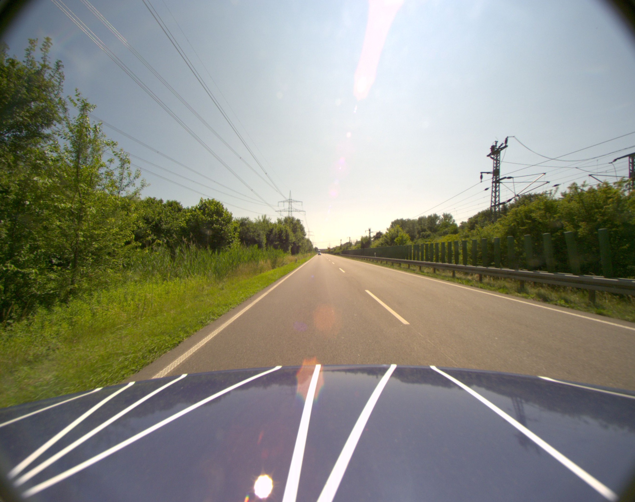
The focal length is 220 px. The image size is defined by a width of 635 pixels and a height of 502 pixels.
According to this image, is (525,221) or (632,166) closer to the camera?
(525,221)

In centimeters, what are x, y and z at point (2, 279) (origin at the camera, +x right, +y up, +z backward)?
(-775, -62, -547)

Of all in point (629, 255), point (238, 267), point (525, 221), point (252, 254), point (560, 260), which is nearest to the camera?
point (629, 255)

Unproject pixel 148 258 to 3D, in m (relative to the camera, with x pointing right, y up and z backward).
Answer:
(-7.98, -0.25, -10.42)

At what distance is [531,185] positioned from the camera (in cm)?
2021

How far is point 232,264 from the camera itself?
556 inches

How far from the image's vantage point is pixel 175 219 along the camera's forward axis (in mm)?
23894

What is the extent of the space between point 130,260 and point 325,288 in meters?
8.42

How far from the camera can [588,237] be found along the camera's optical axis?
26.4 ft

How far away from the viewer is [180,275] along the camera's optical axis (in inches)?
467

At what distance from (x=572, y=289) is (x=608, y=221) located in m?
4.44

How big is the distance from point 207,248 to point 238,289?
618 cm

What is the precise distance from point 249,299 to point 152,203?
28074 millimetres

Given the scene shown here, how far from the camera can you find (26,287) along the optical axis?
5767 mm

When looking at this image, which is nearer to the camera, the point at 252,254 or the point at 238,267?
the point at 238,267

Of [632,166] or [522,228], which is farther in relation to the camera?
[632,166]

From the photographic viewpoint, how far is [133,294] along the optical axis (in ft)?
27.5

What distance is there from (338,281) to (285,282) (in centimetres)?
296

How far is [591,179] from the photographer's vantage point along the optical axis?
20.2 m

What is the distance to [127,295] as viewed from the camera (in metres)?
7.96

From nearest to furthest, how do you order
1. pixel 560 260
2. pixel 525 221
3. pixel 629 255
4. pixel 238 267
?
pixel 629 255 → pixel 560 260 → pixel 525 221 → pixel 238 267

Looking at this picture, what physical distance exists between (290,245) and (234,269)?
34.2 metres

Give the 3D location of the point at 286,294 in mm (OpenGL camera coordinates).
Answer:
(-1276, -1631, -8896)
